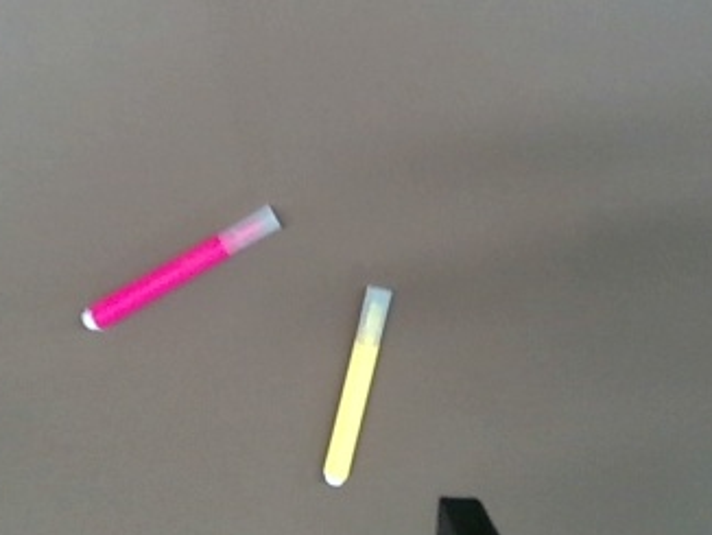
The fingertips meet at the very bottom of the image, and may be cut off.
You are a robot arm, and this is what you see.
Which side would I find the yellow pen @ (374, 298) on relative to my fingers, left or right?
right
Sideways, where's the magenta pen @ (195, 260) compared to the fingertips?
0.020 meters left
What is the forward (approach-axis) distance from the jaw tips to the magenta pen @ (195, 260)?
0.350 meters
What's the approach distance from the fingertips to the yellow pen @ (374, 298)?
0.353 meters
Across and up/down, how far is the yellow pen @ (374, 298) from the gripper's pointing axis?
0.089 meters right and 0.036 meters down
